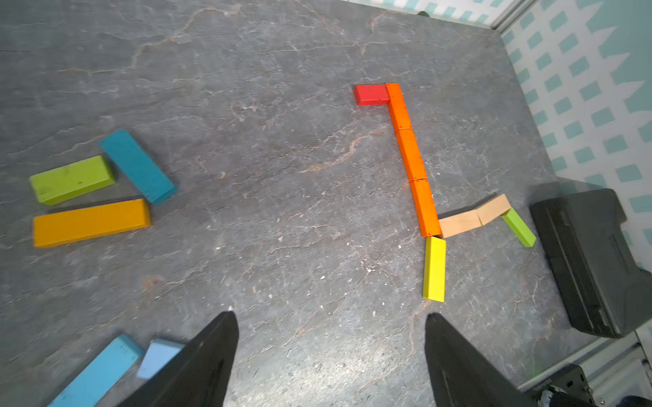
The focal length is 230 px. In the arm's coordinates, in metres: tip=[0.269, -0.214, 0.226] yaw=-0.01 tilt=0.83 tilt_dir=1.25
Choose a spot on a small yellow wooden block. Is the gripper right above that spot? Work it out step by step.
Small yellow wooden block: at (435, 245)
Going straight down, the gripper lands at: (276, 292)
Offset right in the image: about 0.244 m
Offset up in the image: about 0.061 m
Image right, in the arm's axes = (cos(yaw), sin(yaw)) = (cos(-0.01), sin(-0.01)) = (1.000, -0.010)
Image up, in the arm's axes = (-sin(yaw), cos(yaw)) = (0.010, 1.000)
Move = offset right * image right + offset up * image up = 0.244 * (1.000, -0.010) + 0.061 * (0.010, 1.000) = (0.245, 0.059) m
New position = tip + move = (0.269, -0.214) + (0.245, 0.059) = (0.514, -0.155) m
Length of the move = sqrt(0.245^2 + 0.059^2) = 0.252 m
Lined up (within 0.02 m)? 0.252 >= 0.02, so no
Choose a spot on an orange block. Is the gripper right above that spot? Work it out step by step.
Orange block: at (69, 226)
Going straight down, the gripper lands at: (276, 292)
Offset right in the image: about -0.214 m
Offset up in the image: about 0.064 m
Image right, in the arm's axes = (cos(yaw), sin(yaw)) = (cos(-0.01), sin(-0.01)) = (1.000, -0.010)
Image up, in the arm's axes = (-sin(yaw), cos(yaw)) = (0.010, 1.000)
Move = offset right * image right + offset up * image up = -0.214 * (1.000, -0.010) + 0.064 * (0.010, 1.000) = (-0.213, 0.066) m
New position = tip + move = (0.269, -0.214) + (-0.213, 0.066) = (0.056, -0.148) m
Length of the move = sqrt((-0.213)^2 + 0.066^2) = 0.223 m
Lined up (within 0.02 m)? 0.223 >= 0.02, so no
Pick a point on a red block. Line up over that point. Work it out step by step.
Red block: at (370, 94)
Going straight down, the gripper lands at: (276, 292)
Offset right in the image: about 0.141 m
Offset up in the image: about 0.304 m
Image right, in the arm's axes = (cos(yaw), sin(yaw)) = (cos(-0.01), sin(-0.01)) = (1.000, -0.010)
Image up, in the arm's axes = (-sin(yaw), cos(yaw)) = (0.010, 1.000)
Move = offset right * image right + offset up * image up = 0.141 * (1.000, -0.010) + 0.304 * (0.010, 1.000) = (0.144, 0.303) m
New position = tip + move = (0.269, -0.214) + (0.144, 0.303) = (0.413, 0.089) m
Length of the move = sqrt(0.144^2 + 0.303^2) = 0.335 m
Already lined up (within 0.02 m)? 0.335 >= 0.02, so no
